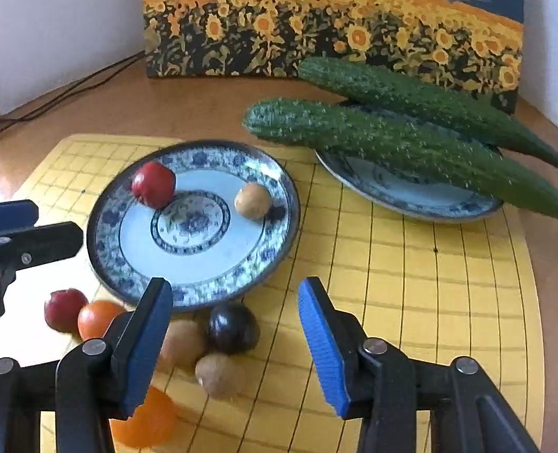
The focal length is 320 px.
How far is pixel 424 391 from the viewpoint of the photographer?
6.9 centimetres

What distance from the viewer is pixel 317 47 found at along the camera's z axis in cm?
32.7

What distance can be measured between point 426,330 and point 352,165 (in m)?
0.133

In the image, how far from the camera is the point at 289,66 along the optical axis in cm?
34.5

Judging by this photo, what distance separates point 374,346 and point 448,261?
0.146 m

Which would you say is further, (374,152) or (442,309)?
(374,152)

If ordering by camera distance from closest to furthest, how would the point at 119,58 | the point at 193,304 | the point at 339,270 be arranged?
1. the point at 193,304
2. the point at 339,270
3. the point at 119,58

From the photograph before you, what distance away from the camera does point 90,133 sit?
308 mm

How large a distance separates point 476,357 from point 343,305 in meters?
0.092

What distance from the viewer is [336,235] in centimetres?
21.2

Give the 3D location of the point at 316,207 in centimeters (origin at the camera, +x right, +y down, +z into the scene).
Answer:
(2.7, -1.4, 22.8)

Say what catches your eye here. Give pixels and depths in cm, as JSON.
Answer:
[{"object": "blue-patterned plate", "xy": [111, 238], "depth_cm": 20.4}, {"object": "dark plum", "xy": [233, 327], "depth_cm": 14.8}, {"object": "small tan fruit", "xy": [251, 199], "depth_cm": 20.2}, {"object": "red apple", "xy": [153, 184], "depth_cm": 20.5}]

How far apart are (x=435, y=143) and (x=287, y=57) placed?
0.230m

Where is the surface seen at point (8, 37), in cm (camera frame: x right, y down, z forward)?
(-41.4, -28.9, 29.9)

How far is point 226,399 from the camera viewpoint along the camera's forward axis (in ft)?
0.486

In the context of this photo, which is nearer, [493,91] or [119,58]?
[493,91]

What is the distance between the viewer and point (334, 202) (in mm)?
231

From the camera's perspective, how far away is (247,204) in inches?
7.97
